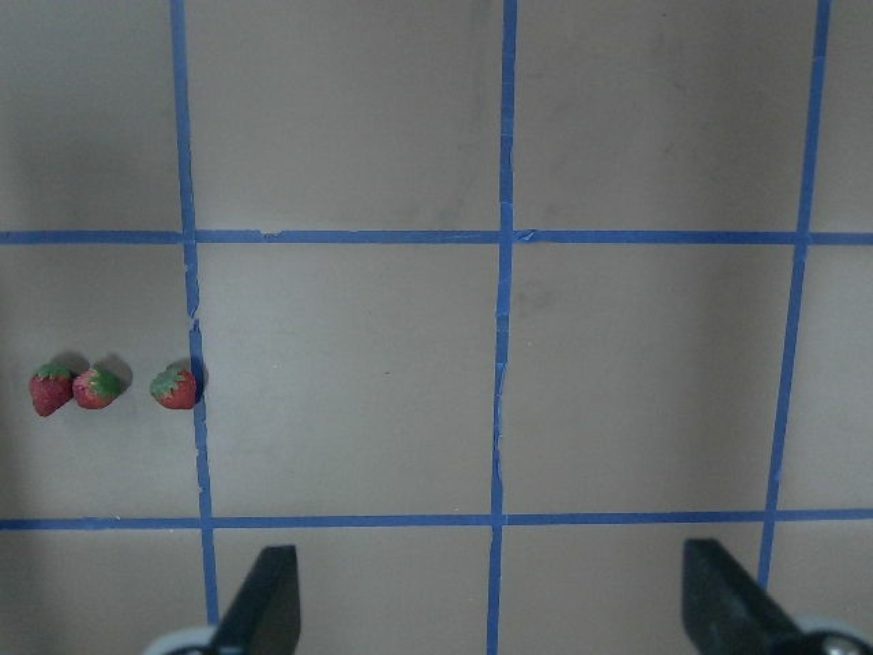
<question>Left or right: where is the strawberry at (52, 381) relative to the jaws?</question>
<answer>left</answer>
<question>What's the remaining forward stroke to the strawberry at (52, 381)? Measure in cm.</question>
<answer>31.3</answer>
